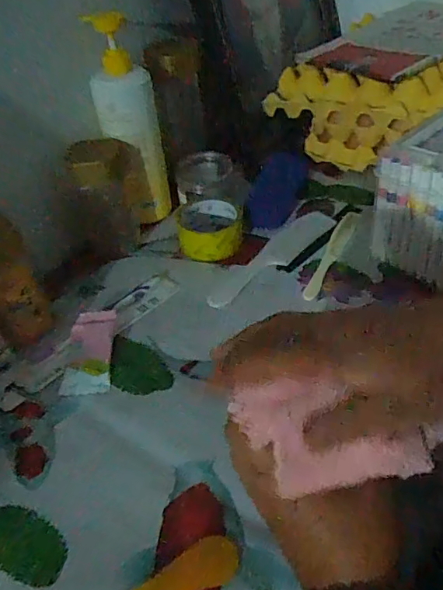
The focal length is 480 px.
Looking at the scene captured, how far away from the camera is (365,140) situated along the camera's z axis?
2.397 ft

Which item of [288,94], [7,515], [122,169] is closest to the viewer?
[7,515]

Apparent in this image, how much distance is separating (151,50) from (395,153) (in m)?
0.377

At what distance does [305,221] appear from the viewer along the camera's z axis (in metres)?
0.681

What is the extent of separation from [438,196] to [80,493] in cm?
44.9

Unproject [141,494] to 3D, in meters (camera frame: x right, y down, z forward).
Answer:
(-0.069, 0.172, 0.409)

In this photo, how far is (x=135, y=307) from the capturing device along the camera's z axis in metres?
0.575

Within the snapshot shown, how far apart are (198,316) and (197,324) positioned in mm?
12

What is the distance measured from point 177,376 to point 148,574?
0.611 feet

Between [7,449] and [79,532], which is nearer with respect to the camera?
[79,532]

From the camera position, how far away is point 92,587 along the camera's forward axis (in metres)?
0.357

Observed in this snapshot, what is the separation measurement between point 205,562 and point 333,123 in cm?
61.4

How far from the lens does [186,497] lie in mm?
400

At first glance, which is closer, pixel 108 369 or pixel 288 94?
pixel 108 369

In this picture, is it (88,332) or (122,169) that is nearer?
(88,332)

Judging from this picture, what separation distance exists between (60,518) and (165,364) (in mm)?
174

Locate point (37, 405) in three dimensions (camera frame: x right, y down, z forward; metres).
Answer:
(-0.188, 0.113, 0.486)

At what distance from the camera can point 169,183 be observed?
2.192 ft

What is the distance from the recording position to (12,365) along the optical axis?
508 mm

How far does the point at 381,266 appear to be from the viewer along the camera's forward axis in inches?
23.73

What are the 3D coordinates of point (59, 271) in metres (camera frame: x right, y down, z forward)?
(-0.211, -0.031, 0.619)

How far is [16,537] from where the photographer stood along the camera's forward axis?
393 mm

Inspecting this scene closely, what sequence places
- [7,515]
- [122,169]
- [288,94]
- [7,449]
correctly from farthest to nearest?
[288,94] > [122,169] > [7,449] > [7,515]
